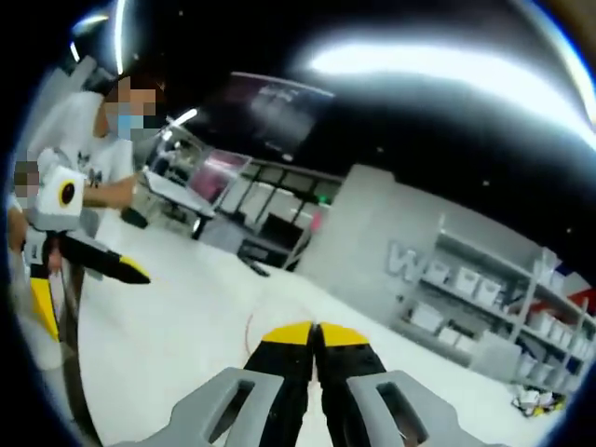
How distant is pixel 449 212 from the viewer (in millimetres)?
2463

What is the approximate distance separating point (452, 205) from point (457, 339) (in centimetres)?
196.1

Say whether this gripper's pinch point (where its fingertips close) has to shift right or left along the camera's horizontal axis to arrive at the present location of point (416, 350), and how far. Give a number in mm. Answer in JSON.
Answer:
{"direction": "right", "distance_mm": 514}

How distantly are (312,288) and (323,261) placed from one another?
6.218 ft

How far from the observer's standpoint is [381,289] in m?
2.560

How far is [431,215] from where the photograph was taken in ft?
8.454

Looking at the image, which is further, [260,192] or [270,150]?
[260,192]

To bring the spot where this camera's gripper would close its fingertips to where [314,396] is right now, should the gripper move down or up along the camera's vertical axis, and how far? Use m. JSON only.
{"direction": "down", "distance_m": 0.200}

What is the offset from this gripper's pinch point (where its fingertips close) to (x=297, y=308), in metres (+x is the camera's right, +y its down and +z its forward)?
(-0.053, 0.205, 0.502)

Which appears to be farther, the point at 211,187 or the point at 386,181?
the point at 386,181

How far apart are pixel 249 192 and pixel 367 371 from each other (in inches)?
202.27

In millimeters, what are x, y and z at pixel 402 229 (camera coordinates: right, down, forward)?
(1375, -28, 2709)

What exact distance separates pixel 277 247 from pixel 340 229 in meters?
1.011

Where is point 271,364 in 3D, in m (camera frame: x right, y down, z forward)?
(-0.016, 0.055, 0.067)

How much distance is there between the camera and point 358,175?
3.238 metres

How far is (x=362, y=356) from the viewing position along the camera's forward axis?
73 mm

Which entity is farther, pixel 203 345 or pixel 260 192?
pixel 260 192

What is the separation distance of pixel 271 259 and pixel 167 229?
2220mm

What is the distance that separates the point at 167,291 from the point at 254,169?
5204 millimetres

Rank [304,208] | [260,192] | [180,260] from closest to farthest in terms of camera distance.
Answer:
[180,260] < [304,208] < [260,192]

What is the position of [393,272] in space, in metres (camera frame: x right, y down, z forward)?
(1.175, 0.578, 2.572)

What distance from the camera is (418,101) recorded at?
1645 millimetres

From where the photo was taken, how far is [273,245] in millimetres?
2720

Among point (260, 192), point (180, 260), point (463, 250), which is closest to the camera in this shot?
point (180, 260)

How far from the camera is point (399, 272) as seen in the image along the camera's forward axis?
253.9cm

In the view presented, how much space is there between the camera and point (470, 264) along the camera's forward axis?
198.0 centimetres

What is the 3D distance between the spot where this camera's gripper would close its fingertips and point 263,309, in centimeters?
40.2
